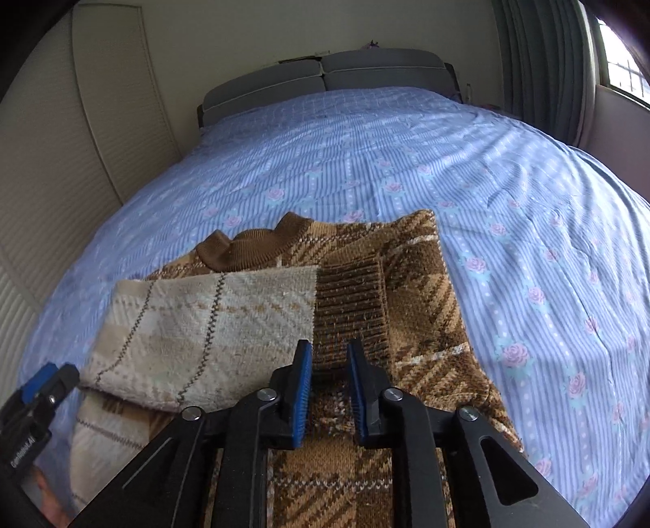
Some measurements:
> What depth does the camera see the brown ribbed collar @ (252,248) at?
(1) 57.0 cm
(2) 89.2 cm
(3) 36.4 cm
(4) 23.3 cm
(4)
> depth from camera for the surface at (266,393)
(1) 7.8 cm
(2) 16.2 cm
(1)
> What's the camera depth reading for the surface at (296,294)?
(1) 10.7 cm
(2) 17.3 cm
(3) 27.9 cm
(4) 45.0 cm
(2)
